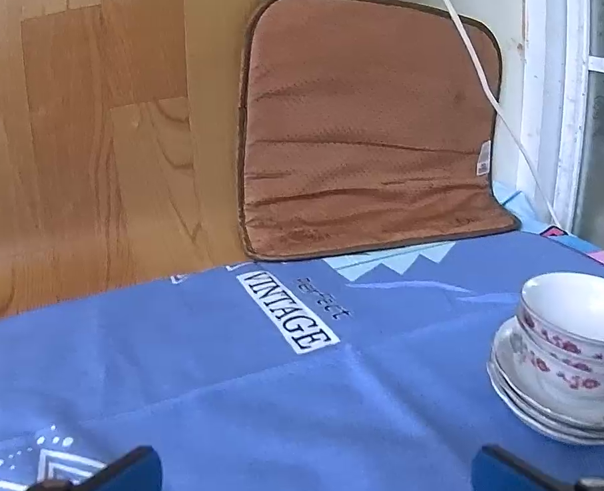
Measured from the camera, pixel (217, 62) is 53.1 cm away.
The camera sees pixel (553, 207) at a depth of 72.2 cm.
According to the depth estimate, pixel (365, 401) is 29.2 cm from the camera.
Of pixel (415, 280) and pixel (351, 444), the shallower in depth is pixel (351, 444).
